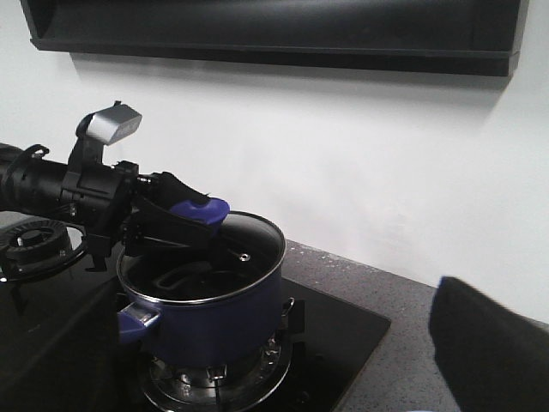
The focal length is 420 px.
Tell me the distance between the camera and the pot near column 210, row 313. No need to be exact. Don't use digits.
Fourteen inches
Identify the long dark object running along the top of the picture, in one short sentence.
It is a black shelf or overhead panel mounted on the wall.
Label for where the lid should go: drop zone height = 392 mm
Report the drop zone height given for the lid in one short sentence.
The drop zone height is 392 mm.
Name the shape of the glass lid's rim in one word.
Round
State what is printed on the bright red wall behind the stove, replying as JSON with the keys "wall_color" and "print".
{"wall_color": "white, not red", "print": null}
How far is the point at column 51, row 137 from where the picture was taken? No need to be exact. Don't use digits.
Forty-one inches
